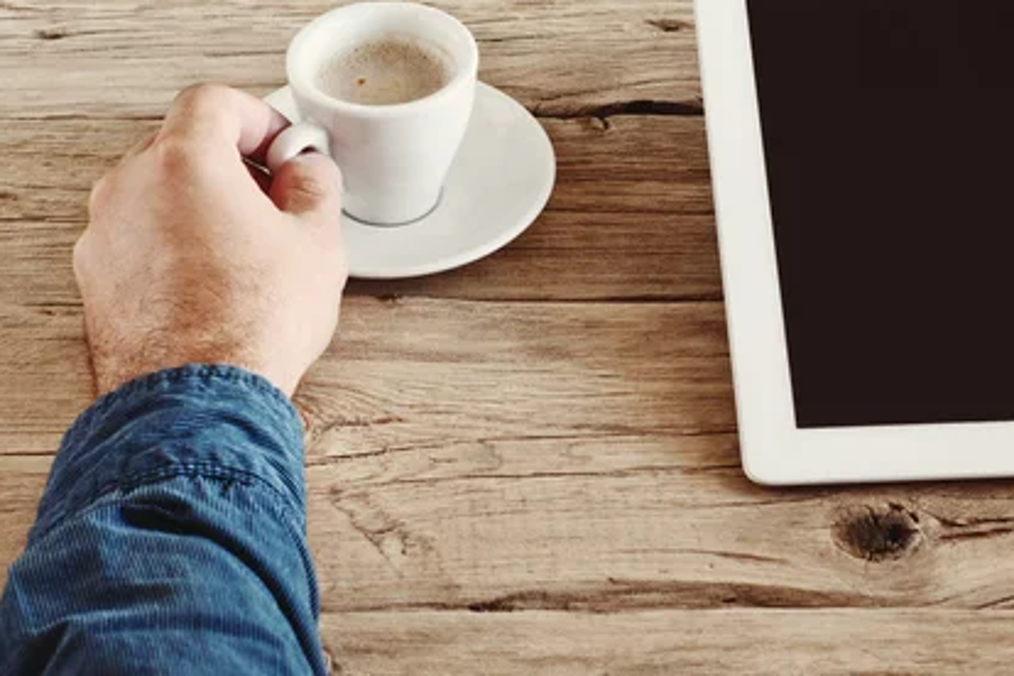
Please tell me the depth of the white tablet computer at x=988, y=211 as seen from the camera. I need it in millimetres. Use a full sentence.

The distance between the lens and the white tablet computer at x=988, y=211 is 914 mm.

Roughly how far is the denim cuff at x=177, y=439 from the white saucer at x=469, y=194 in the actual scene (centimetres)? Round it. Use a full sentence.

The denim cuff at x=177, y=439 and the white saucer at x=469, y=194 sit about 17 cm from each other.

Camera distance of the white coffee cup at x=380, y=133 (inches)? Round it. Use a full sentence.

Relative to the camera, the white coffee cup at x=380, y=133 sits at a depth of 35 in.

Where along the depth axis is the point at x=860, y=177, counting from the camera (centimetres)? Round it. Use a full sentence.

The distance between the lens and the point at x=860, y=177 is 92 cm.

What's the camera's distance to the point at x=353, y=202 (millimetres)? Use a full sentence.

Along the camera's viewing axis, the point at x=353, y=202 is 918 mm out.

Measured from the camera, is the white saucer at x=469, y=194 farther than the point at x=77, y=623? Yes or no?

Yes

